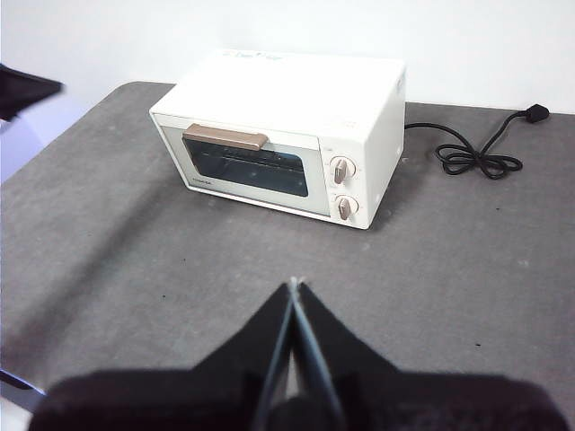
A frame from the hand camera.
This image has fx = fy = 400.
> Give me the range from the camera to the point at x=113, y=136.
Estimated at 978mm.
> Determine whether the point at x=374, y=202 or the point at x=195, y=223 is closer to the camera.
the point at x=374, y=202
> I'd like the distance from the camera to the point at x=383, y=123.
Looks like 573mm.
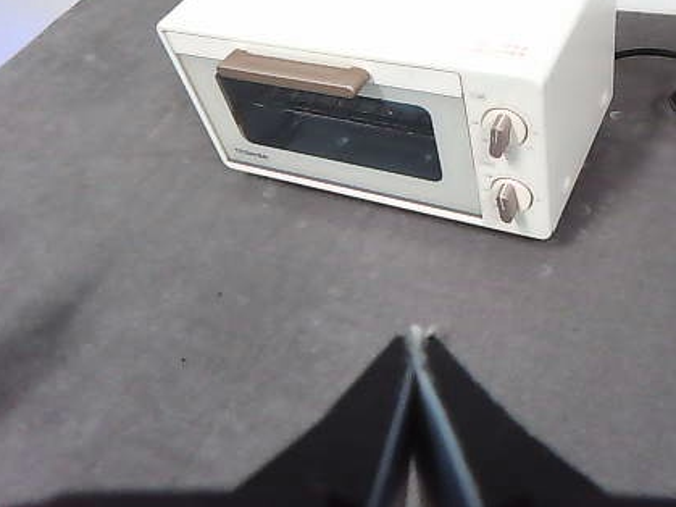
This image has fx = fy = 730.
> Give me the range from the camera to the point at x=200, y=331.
Estimated at 682mm.
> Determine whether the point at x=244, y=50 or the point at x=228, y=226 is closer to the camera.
the point at x=244, y=50
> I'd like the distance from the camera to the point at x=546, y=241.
Looks like 654mm.
